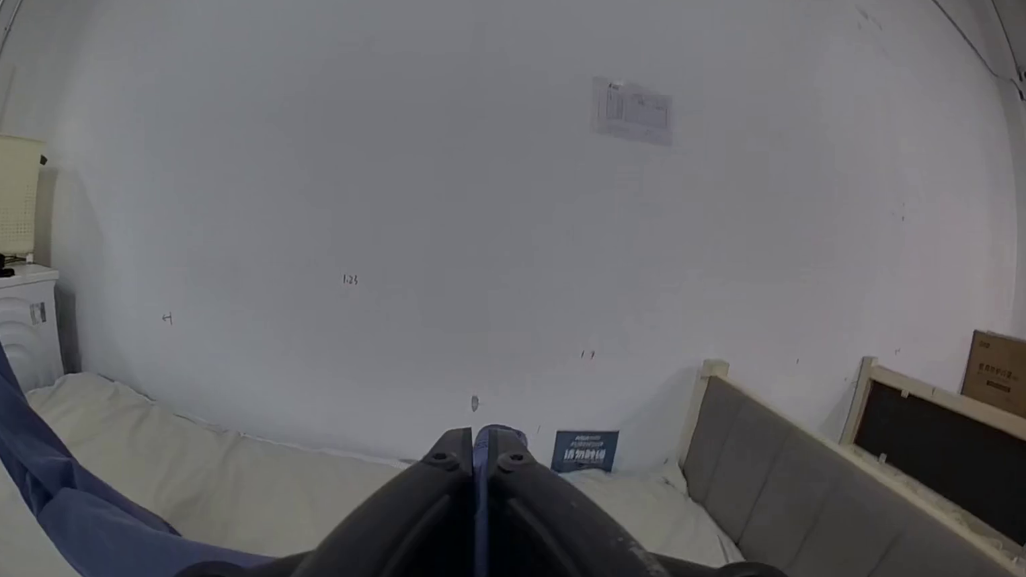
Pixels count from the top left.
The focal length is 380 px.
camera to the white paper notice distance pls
Estimated at 35.0 inches.
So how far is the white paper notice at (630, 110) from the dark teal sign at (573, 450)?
35.8 inches or so.
